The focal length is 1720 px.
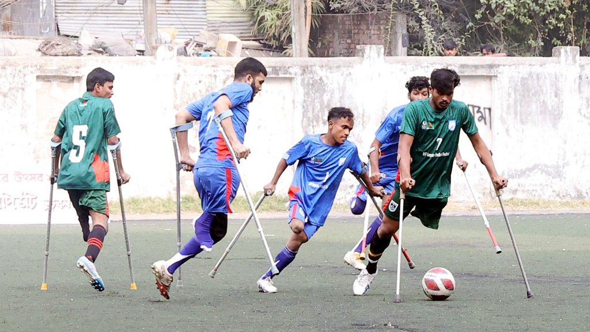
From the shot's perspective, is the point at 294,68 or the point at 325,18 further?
the point at 325,18

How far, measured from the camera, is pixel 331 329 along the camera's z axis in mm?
10226

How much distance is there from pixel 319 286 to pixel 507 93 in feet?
59.9

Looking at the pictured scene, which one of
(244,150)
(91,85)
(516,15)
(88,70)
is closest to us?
(244,150)

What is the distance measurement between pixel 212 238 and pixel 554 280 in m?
3.11

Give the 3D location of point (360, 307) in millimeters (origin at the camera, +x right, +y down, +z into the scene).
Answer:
(450, 973, 11841)

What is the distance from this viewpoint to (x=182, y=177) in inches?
1183

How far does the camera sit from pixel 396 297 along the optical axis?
12271 millimetres

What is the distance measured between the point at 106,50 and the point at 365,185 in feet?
80.8

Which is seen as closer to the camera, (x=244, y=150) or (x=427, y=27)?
(x=244, y=150)

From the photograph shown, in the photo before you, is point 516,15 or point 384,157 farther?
point 516,15

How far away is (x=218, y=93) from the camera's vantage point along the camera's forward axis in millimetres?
13249

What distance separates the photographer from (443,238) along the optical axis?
2195 centimetres

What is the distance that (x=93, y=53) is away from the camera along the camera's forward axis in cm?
3758

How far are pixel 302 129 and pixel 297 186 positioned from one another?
17.1 m

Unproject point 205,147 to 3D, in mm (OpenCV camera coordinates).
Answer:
(-679, -138, 13130)

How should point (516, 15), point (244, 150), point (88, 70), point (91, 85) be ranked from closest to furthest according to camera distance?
point (244, 150) → point (91, 85) → point (88, 70) → point (516, 15)

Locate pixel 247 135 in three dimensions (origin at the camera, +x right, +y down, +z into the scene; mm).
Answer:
(-849, -540, 30736)

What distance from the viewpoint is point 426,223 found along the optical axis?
13.4 meters

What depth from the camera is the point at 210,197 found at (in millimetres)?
12893

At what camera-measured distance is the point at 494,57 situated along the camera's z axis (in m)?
32.0

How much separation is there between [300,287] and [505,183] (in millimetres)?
2171

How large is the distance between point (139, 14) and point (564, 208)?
1468cm
